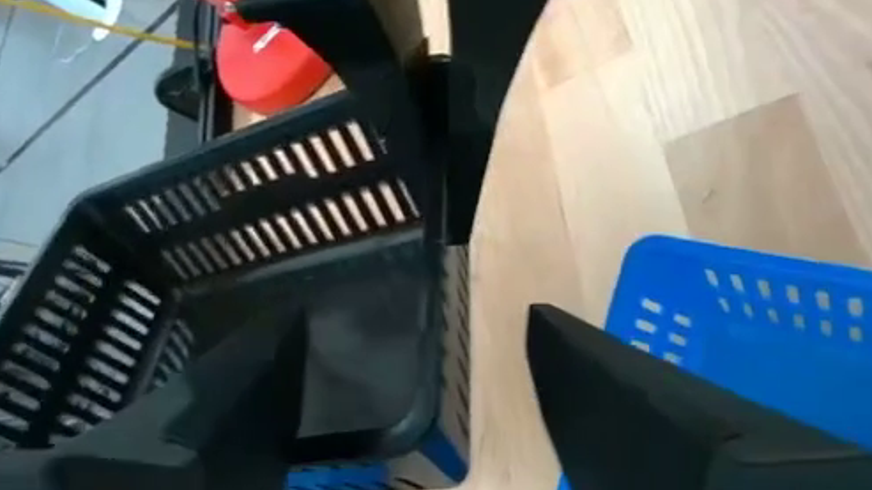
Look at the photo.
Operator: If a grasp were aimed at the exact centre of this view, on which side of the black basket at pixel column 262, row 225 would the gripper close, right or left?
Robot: right
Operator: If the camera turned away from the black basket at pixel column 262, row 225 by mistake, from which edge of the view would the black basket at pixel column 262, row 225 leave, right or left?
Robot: left
